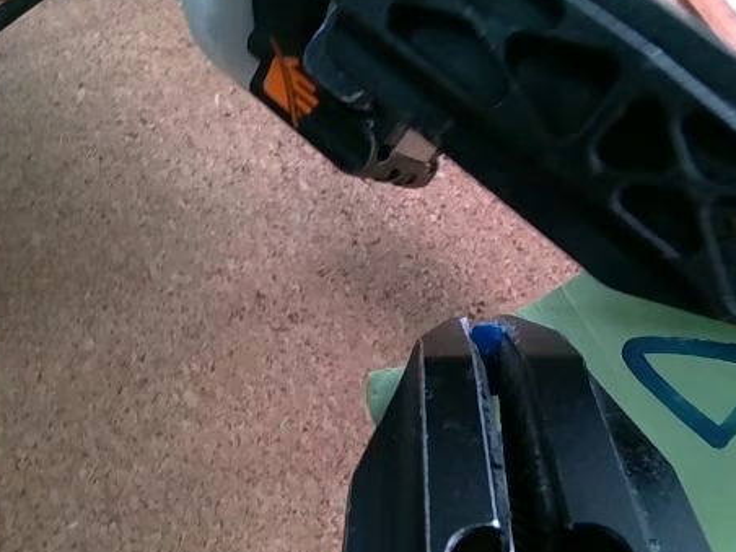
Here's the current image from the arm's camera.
- camera-to-cork board at (179, 282) distance (centimetres): 17.9
- depth reading for the hand-drawn triangle at (702, 391) (centimetres): 9.6
- point-to-point distance the cork board at (179, 282)–the hand-drawn triangle at (702, 391) (centimetres): 13.3
- distance camera to pixel (523, 127) (centimetres): 7.3
- pixel (329, 2) observed depth (centimetres): 9.1
